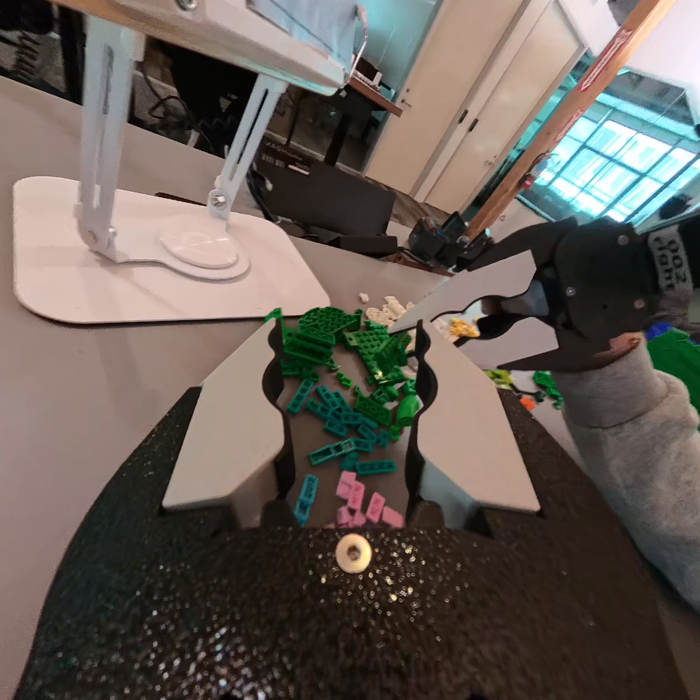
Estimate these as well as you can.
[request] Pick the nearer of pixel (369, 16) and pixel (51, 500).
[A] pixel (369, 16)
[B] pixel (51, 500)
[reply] B
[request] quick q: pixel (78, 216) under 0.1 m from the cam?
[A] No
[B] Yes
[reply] A
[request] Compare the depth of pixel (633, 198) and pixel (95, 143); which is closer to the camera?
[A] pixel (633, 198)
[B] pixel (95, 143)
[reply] B
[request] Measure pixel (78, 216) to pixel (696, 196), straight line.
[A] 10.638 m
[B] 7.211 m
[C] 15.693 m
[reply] B
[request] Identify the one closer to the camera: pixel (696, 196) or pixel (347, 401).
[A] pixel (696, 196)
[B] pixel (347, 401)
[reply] B
